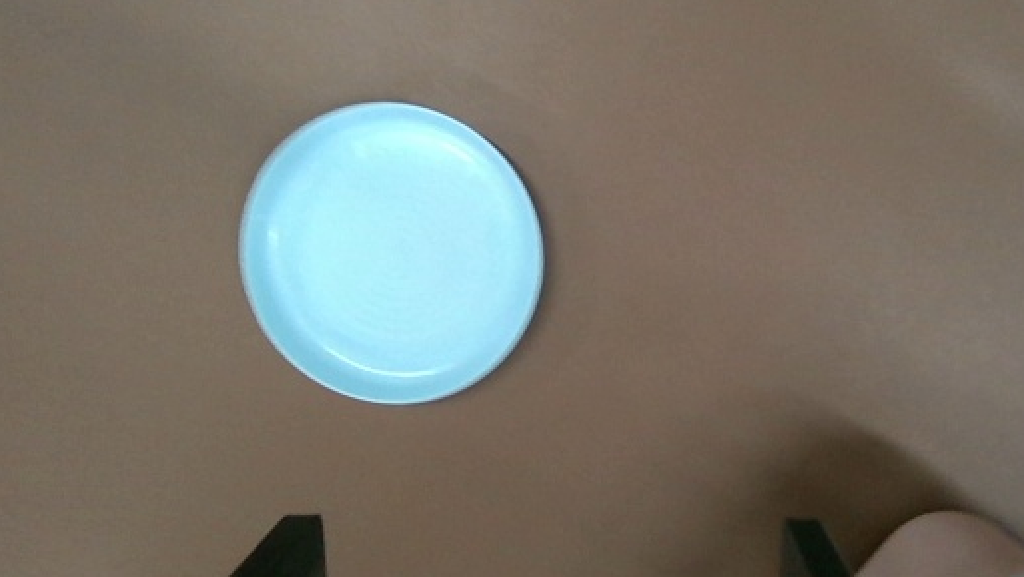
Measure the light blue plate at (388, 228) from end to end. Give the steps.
Actual size ~ 18.8 cm
Edges: (240, 252), (541, 252)
Apparent size = 541 - 240 = 301 px
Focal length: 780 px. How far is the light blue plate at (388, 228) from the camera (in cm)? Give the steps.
Distance = focal length * actual size / apparent size = 780 * 18.8 / 301 = 48.7 cm
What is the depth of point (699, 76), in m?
0.477
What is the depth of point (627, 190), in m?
0.486
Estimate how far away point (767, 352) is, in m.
0.496
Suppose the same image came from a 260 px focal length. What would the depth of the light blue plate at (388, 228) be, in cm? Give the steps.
Distance = focal length * actual size / apparent size = 260 * 18.8 / 301 = 16.2 cm
